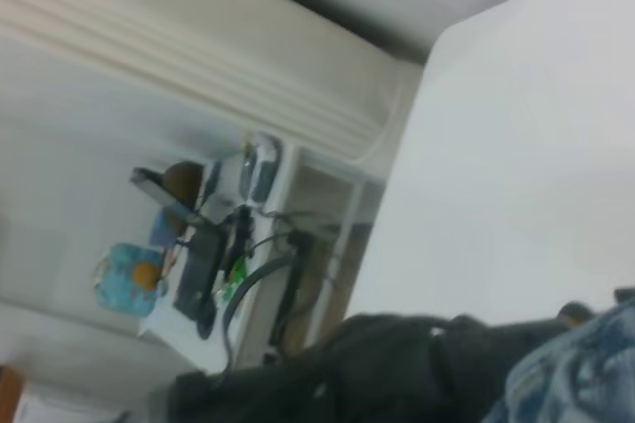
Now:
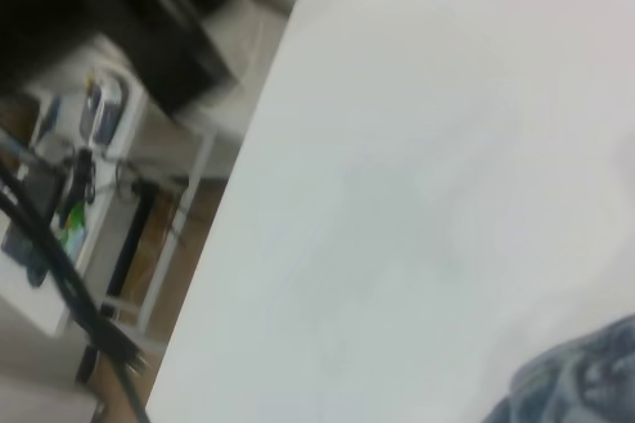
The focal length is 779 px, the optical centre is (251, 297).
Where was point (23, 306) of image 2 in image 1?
[194, 357]
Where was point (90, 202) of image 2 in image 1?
[250, 256]
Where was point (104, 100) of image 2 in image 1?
[260, 160]
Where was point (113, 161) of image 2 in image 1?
[270, 215]
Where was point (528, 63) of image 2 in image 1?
out of view
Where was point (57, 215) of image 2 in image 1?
[221, 270]
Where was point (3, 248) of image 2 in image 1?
[175, 305]
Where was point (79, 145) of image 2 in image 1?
[239, 204]
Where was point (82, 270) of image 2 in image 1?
[245, 320]
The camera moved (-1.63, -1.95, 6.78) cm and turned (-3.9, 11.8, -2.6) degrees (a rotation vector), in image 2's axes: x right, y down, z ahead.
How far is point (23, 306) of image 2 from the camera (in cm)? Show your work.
In image 1: (194, 357)
Lens distortion: small
With the camera's turn undone = (194, 357) rotated by (3.9, -11.8, 2.6) degrees = (27, 298)
Shift in y = 298 - 306 = -8 px, too small to triangulate
Depth ≈ 187.7 cm
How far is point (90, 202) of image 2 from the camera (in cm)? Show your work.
In image 1: (250, 256)
Lens distortion: small
With the camera's turn undone = (250, 256) rotated by (3.9, -11.8, 2.6) degrees = (90, 197)
Shift in y = 197 - 202 = -5 px, too small to triangulate
Depth ≈ 170.2 cm
